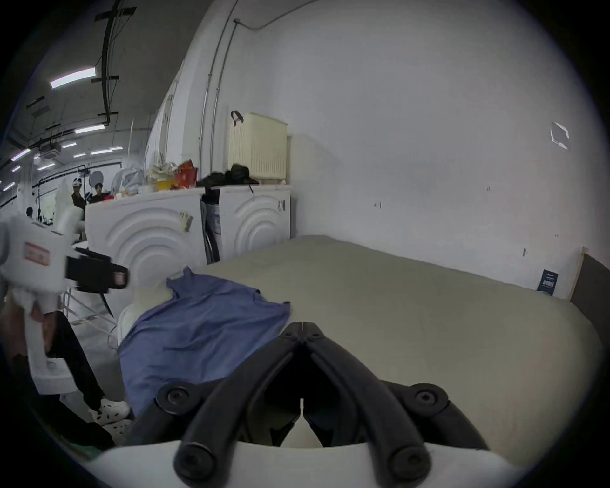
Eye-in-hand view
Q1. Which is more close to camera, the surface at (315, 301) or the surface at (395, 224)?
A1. The closer one is the surface at (315, 301).

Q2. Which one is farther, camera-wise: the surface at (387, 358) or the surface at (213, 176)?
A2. My answer is the surface at (213, 176).

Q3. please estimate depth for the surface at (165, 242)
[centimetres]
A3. It's 62.6 cm away.

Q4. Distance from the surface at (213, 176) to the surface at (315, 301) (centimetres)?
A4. I get 89.3 cm.

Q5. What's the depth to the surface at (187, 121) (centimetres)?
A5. It's 115.7 cm away.

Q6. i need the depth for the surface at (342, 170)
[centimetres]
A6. The camera is 109.8 cm from the surface at (342, 170).

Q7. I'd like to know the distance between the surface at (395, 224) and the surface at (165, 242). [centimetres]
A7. That's roughly 118.5 cm.

